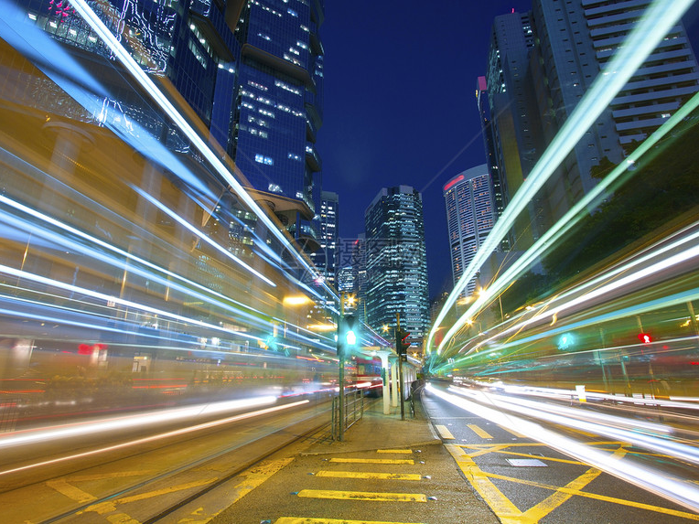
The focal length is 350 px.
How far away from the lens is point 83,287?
542 inches

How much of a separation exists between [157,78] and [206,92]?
18449 millimetres

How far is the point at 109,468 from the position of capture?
7162 millimetres

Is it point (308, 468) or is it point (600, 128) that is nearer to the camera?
point (308, 468)

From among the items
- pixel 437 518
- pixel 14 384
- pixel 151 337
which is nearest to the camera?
pixel 437 518

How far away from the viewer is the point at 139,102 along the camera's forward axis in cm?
3985

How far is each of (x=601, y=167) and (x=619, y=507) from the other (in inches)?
1218

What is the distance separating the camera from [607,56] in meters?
70.6

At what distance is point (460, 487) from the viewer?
5633 millimetres

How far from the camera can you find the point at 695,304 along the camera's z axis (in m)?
17.6

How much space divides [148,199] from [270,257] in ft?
79.6

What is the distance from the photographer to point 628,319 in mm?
24081

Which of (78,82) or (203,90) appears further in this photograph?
(203,90)

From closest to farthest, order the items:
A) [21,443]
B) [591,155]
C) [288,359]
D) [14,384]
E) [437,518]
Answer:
[437,518] < [21,443] < [14,384] < [288,359] < [591,155]

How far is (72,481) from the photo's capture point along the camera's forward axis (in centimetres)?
634

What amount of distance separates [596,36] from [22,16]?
93811mm

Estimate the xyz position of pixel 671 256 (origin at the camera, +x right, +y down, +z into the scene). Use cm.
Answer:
(1154, -18, 1246)

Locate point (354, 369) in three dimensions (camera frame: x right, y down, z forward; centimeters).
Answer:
(33, 747, 2402)

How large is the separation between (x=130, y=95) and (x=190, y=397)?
125 feet

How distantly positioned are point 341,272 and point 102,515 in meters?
38.3

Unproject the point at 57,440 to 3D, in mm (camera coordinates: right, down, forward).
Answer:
(-8454, 5166, 10103)

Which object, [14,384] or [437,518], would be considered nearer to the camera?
[437,518]

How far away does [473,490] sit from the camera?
217 inches
